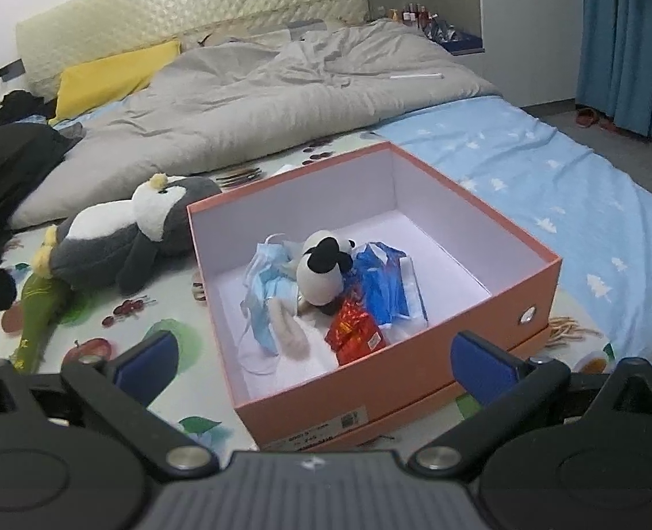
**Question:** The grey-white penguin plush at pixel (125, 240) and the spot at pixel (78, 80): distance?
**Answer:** Approximately 1.596 metres

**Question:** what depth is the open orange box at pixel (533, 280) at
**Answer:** Approximately 0.340 metres

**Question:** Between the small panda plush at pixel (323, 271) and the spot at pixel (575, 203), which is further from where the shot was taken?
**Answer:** The spot at pixel (575, 203)

